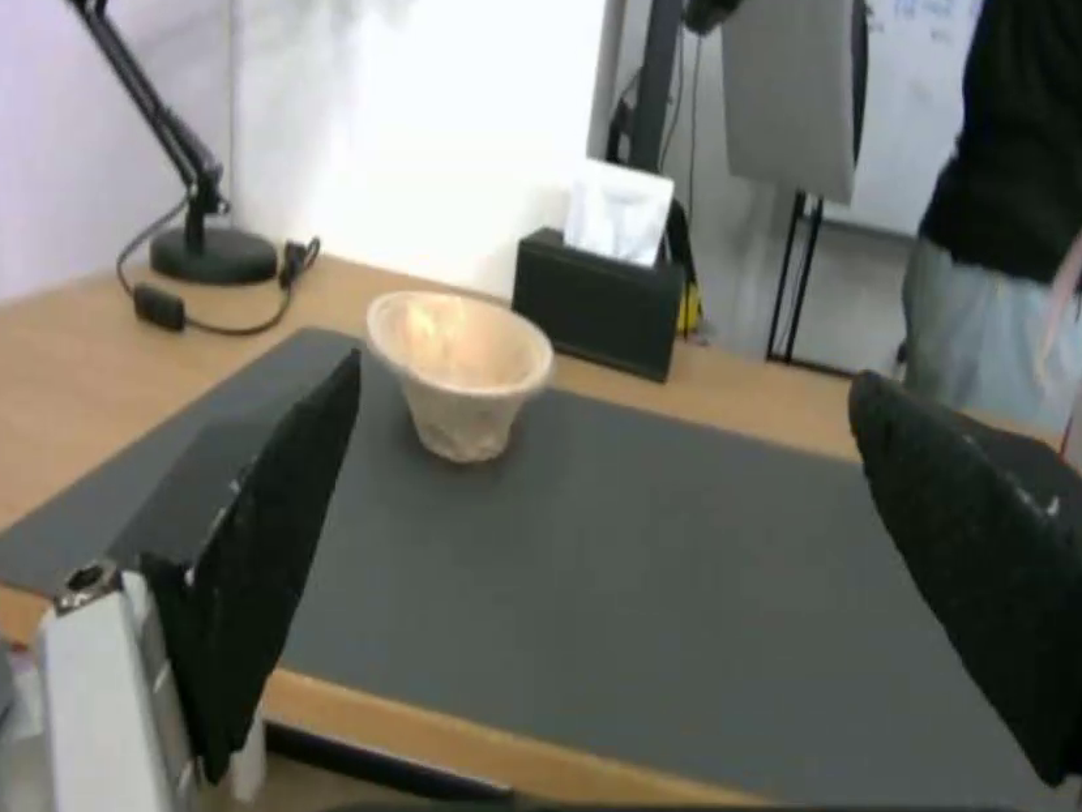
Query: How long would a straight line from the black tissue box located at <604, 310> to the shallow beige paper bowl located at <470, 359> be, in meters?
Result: 0.215 meters
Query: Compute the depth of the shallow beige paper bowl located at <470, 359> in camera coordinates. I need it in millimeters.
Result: 590 millimeters
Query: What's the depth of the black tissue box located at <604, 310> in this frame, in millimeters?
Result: 749 millimeters
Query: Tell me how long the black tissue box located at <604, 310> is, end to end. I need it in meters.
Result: 0.192 meters
